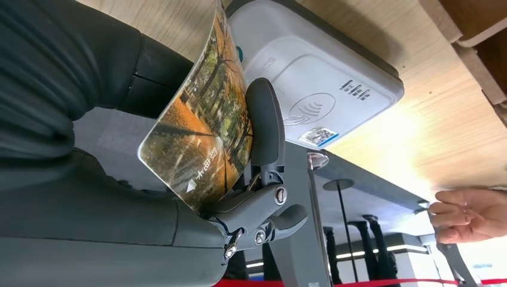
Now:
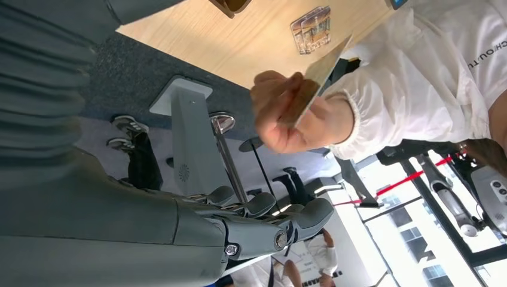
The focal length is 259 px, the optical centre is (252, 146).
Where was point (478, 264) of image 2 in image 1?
out of view
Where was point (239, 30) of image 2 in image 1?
[447, 145]
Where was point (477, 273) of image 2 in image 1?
out of view
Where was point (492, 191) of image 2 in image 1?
out of view
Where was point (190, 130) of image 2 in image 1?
[287, 168]
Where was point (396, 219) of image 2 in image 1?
out of view
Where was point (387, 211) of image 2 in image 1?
out of view
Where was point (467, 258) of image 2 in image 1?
out of view
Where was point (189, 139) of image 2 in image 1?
[284, 178]
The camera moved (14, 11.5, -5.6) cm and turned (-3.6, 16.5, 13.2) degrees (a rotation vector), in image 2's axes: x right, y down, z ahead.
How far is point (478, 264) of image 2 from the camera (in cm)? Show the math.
Match in image 1: out of view, so can't triangulate
Depth: about 424.5 cm
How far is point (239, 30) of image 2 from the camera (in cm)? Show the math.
Match in image 1: (447, 145)
Lens distortion: small
Without the rotation = (447, 145) rotated by (3.6, -16.5, -13.2) degrees = (344, 100)
Shift in x = 344 - 239 = 105 px
Pixels from centre = 344 - 252 = 92 px
Depth = (focal length * move right - pixels from centre * move ahead) / shift = (259 * 14 - 92 * (-5.6)) / 105 = (3626 - (-515.2)) / 105 = 4141.2 / 105 = 39.4 cm
